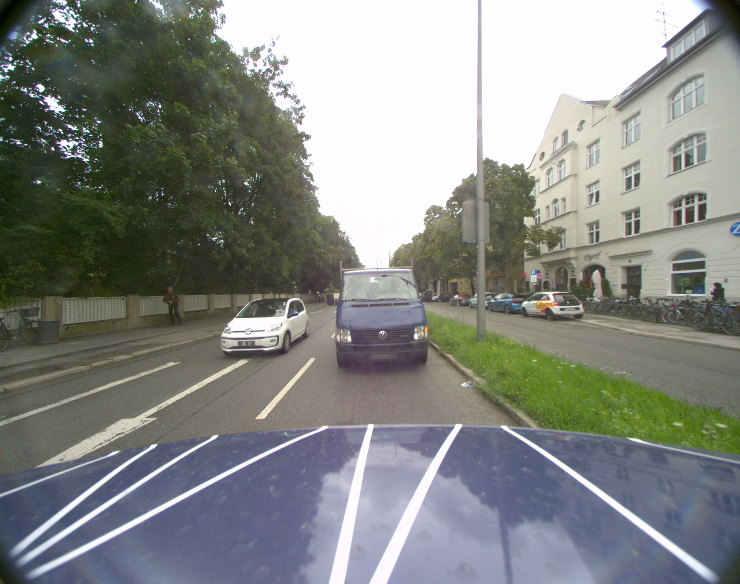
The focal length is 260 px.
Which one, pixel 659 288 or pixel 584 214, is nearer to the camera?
pixel 659 288

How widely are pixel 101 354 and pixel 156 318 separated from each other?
551 cm

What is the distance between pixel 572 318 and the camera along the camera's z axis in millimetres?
13729

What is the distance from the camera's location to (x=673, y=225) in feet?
56.6

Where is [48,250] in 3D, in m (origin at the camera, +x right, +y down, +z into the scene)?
(-10.05, -1.39, 8.09)

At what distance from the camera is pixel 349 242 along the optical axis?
146 feet

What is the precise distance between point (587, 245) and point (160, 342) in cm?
3146

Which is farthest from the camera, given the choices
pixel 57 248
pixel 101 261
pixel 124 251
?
pixel 124 251

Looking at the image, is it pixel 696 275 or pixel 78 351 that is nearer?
pixel 78 351

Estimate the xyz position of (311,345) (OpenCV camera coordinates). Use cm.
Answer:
(-201, 168, 866)

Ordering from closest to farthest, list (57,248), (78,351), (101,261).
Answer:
(78,351), (57,248), (101,261)

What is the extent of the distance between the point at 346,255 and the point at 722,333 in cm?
3893

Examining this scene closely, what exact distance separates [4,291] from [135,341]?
3.26m

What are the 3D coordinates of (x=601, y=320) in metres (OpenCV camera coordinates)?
(12.51, 1.39, 14.11)

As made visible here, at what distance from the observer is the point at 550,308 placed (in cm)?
1399

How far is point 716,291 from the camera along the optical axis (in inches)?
516

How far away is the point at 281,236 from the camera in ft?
59.5

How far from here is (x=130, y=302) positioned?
441 inches

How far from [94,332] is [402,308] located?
11856 millimetres

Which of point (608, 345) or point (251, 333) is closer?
point (251, 333)

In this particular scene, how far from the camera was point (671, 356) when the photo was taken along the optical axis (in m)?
6.83

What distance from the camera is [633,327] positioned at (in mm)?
11286

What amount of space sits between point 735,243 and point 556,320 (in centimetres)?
970
